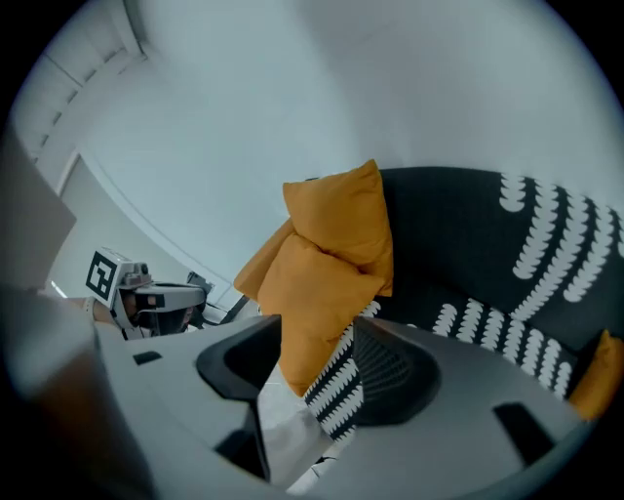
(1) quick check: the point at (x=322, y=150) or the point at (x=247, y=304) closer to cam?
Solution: The point at (x=322, y=150), I think.
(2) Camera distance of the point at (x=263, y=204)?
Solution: It's roughly 1.246 meters from the lens.
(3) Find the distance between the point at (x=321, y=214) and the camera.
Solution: It's roughly 0.390 meters from the lens.
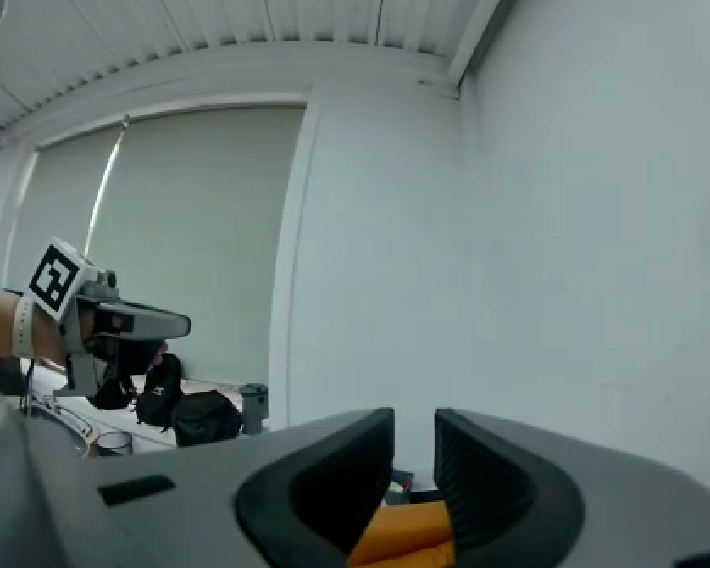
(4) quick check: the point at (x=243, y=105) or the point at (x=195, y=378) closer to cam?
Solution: The point at (x=195, y=378), I think.
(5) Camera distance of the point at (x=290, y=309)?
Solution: It's roughly 1.285 meters from the lens.
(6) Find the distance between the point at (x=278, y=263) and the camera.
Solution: It's roughly 1.320 meters from the lens.
